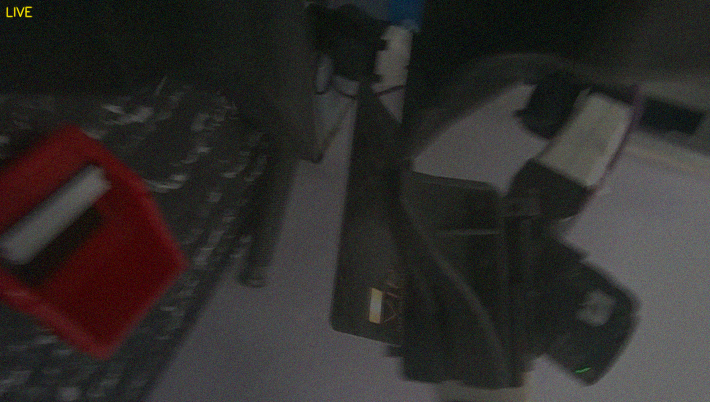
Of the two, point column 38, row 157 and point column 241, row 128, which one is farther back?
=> Point column 241, row 128
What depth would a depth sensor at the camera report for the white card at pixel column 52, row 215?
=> 30.6 cm
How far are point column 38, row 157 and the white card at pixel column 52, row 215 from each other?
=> 4.3 cm
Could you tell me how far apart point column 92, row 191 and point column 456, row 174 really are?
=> 65.7 cm
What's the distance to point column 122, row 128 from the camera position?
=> 40.5 cm
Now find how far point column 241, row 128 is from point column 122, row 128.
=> 19.7 cm
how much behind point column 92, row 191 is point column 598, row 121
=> 10.3 cm
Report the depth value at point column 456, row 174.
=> 84.4 cm
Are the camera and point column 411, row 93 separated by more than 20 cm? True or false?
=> False
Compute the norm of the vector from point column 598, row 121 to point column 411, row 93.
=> 39.8 cm
